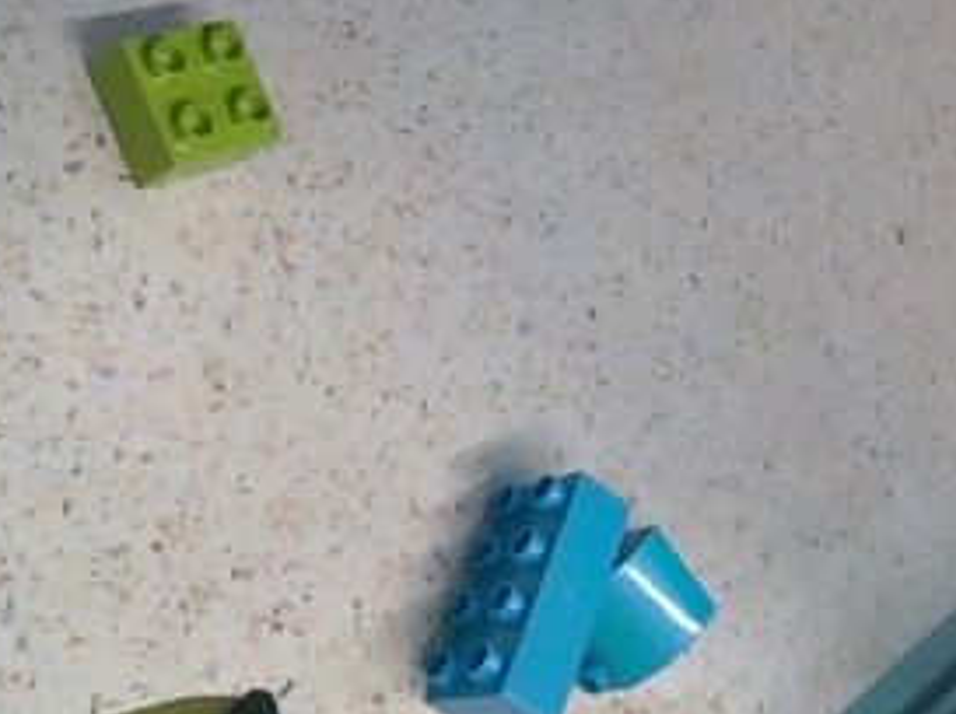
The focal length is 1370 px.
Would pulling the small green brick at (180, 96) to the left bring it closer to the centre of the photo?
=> no
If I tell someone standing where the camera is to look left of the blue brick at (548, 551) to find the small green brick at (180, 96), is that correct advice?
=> yes
